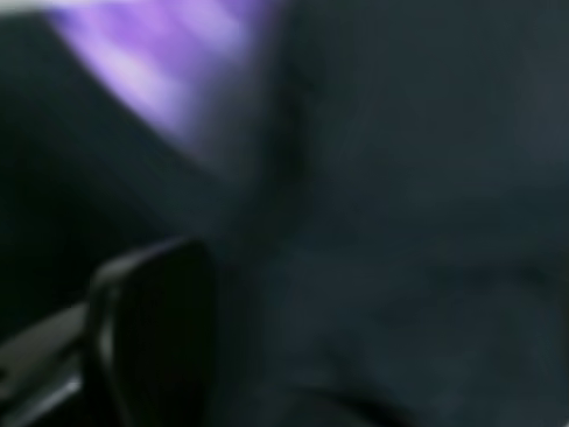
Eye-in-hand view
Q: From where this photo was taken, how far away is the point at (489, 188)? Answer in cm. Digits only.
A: 19.7
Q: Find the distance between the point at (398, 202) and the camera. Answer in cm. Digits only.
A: 18.6
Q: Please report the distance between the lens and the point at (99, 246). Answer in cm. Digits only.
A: 16.1
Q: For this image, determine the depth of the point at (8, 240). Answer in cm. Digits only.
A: 15.6
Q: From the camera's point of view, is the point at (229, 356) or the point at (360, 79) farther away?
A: point at (360, 79)
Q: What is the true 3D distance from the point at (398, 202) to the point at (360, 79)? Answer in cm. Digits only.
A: 3.7
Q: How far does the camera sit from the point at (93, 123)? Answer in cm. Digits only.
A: 16.6
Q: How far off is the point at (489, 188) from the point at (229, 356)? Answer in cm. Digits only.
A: 9.7
